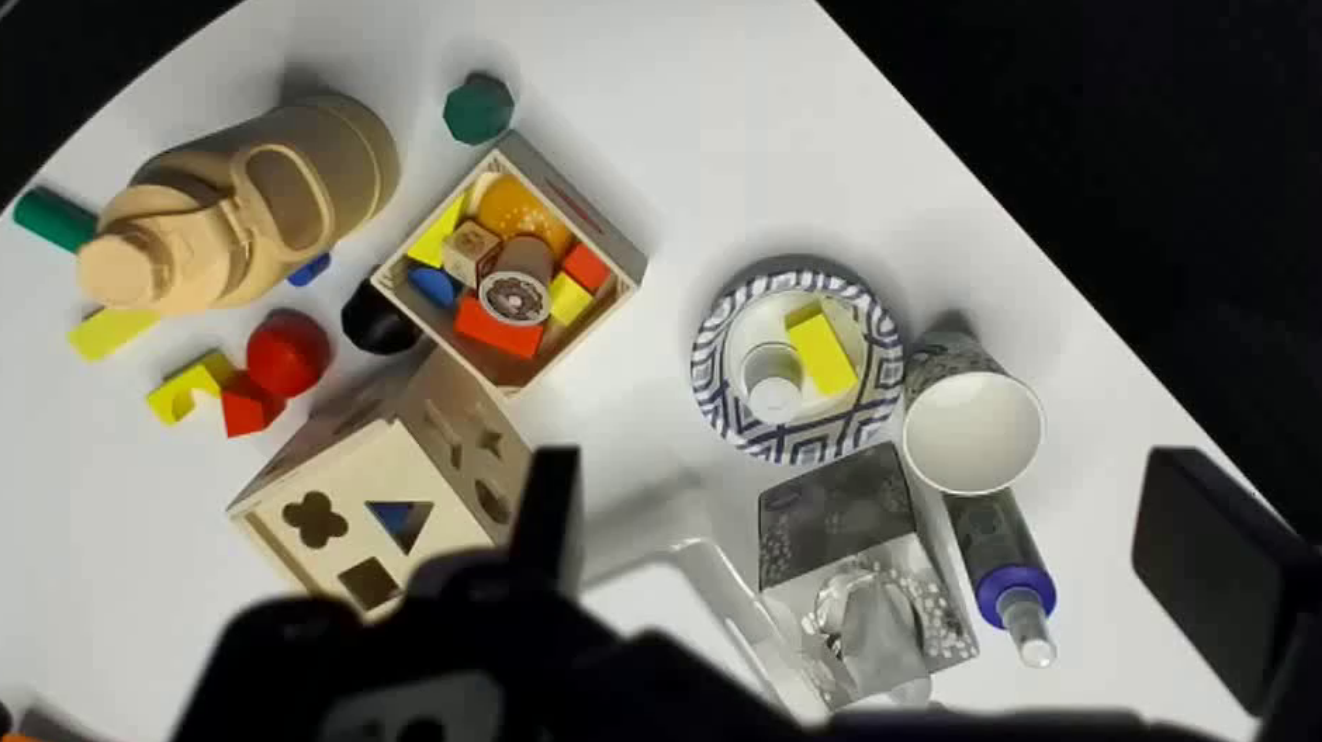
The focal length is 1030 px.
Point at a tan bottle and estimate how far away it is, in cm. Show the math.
Location: (239, 201)
Edges: (206, 137), (267, 290)
Span in the image = sqrt((267 - 206)^2 + (290 - 137)^2) = 165 px
Physical span: about 8.9 cm
Depth = focal length * physical span / span in the image = 1030 * 8.9 / 165 = 55.6 cm
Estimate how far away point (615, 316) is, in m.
0.77
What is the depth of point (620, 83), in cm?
70.2
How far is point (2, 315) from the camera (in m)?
0.81
